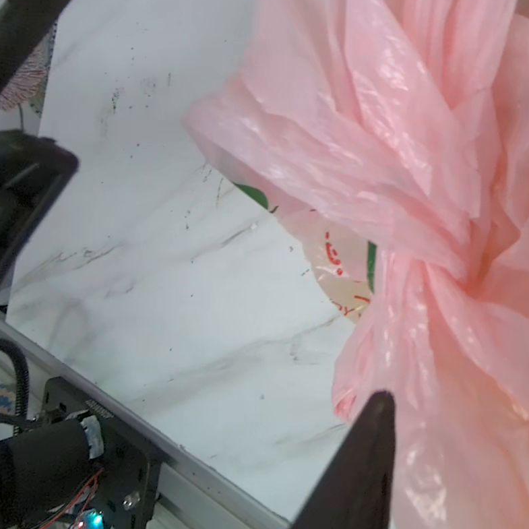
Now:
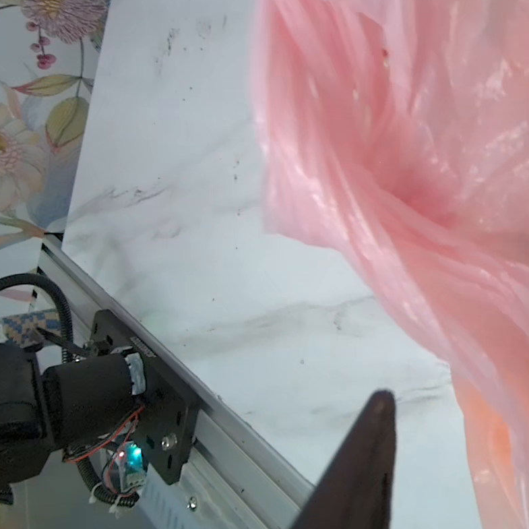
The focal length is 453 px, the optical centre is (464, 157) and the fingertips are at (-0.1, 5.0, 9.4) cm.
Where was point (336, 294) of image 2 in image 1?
[291, 326]
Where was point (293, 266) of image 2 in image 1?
[248, 305]
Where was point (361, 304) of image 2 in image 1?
[315, 332]
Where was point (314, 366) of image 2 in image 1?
[273, 399]
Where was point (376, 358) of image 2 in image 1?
[332, 381]
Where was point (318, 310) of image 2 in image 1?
[274, 345]
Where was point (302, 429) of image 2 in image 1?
[266, 463]
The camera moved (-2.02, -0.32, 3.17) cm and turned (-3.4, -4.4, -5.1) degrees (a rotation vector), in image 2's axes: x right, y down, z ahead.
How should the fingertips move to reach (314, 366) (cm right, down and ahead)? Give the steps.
Same point in image 1: (273, 399)
Lens distortion: small, but non-square pixels can throw off triangulation
Estimated depth ≈ 30.7 cm
Right of the camera ≈ -10.2 cm
Down from the camera ≈ 13.3 cm
From the fingertips = (right, down, depth) - fingertips = (-10.2, 13.3, 30.7) - (-0.1, 5.0, 9.4) = (-10.1, 8.3, 21.3) cm
If I closed now, would that point be between the fingertips? no
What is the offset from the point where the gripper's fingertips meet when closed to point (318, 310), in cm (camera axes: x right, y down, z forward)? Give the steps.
Same point in image 1: (274, 345)
Lens distortion: small, but non-square pixels can throw off triangulation
Estimated depth ≈ 31.0 cm
Right of the camera ≈ -10.0 cm
Down from the camera ≈ 9.9 cm
From the fingertips = (right, down, depth) - fingertips = (-10.0, 9.9, 31.0) - (-0.1, 5.0, 9.4) = (-9.9, 4.9, 21.6) cm
If I closed now, would that point be between the fingertips? no
